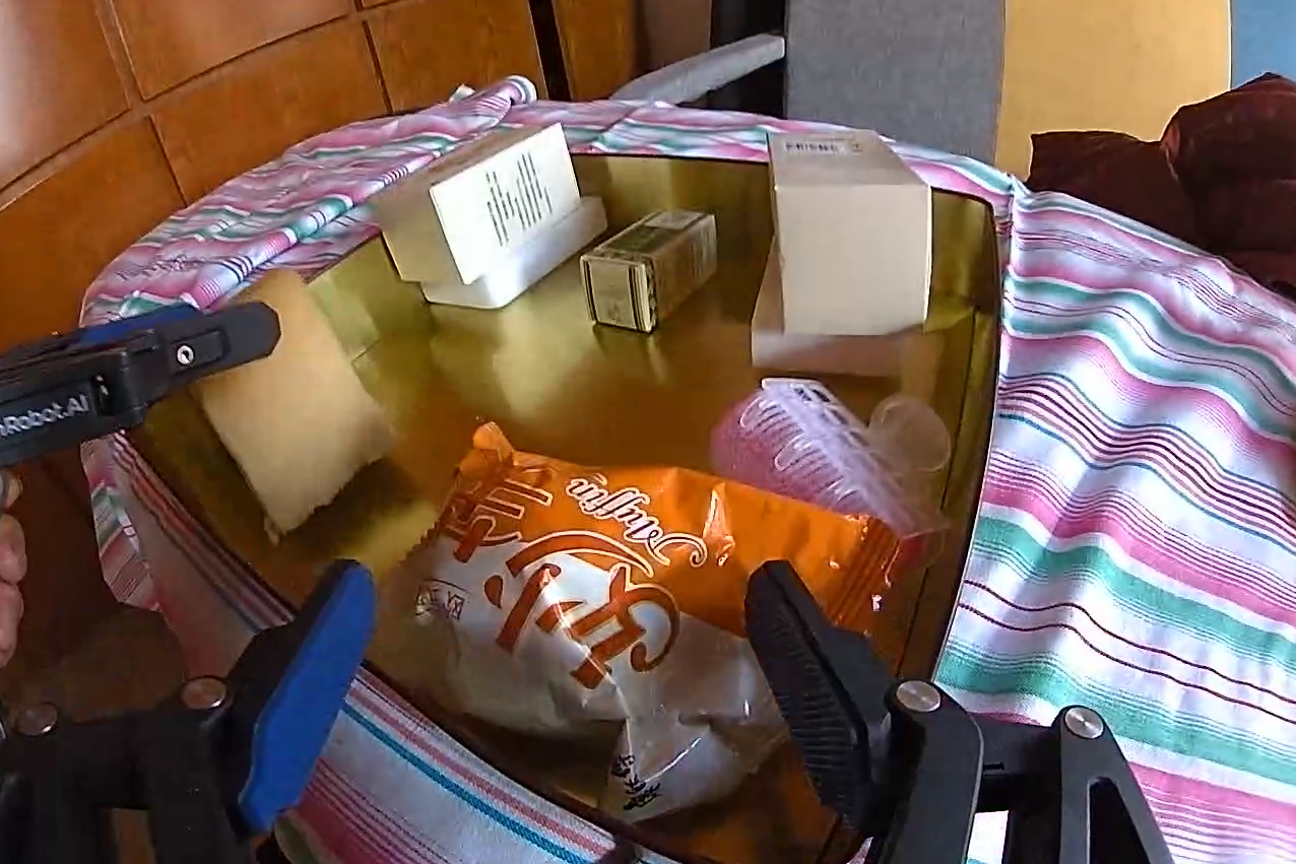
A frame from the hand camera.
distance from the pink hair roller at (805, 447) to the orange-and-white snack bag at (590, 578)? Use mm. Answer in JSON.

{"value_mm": 71}

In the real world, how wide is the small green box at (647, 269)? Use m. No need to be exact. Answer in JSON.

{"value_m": 0.04}

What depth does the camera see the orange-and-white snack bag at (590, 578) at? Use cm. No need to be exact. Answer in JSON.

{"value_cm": 12}

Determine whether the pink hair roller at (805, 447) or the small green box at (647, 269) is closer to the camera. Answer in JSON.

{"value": "pink hair roller"}

